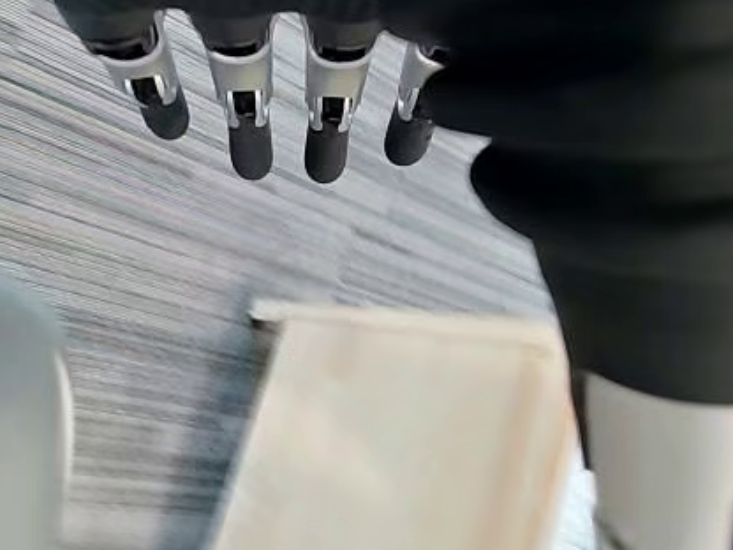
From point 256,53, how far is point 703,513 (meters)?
About 0.117 meters, straight-line.

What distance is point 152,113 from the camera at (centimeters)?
It's roughly 16.3 centimeters from the lens.

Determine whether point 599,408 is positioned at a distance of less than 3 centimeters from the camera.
No

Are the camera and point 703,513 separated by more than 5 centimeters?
Yes

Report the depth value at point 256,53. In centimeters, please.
About 12.6 centimeters from the camera.

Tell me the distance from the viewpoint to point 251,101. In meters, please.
0.151 meters from the camera.

